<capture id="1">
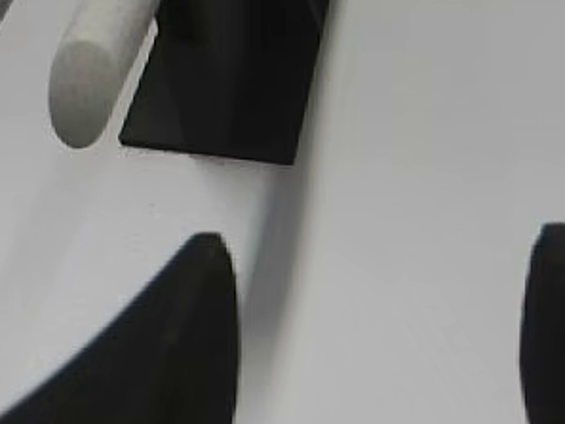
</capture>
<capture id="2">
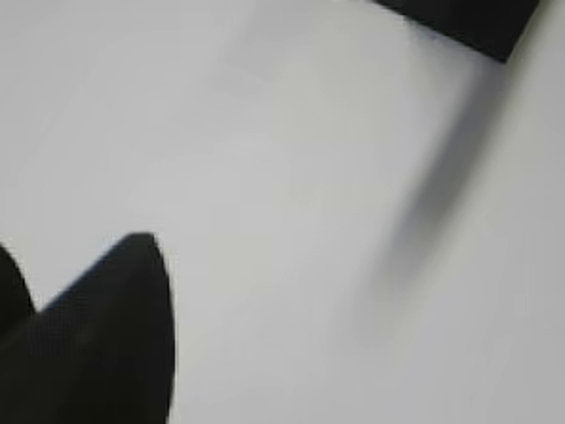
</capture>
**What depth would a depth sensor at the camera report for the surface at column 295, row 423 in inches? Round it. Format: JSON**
{"answer_in": 13}

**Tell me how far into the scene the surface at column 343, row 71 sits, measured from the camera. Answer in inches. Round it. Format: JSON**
{"answer_in": 15}

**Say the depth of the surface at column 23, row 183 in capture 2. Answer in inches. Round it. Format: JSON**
{"answer_in": 15}

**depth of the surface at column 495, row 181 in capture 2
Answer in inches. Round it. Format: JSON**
{"answer_in": 14}

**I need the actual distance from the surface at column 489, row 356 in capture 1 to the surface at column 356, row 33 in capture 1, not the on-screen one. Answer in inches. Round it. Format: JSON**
{"answer_in": 7}

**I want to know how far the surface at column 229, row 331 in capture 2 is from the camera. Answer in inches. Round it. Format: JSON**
{"answer_in": 14}

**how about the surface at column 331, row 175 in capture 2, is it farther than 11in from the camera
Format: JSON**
{"answer": true}

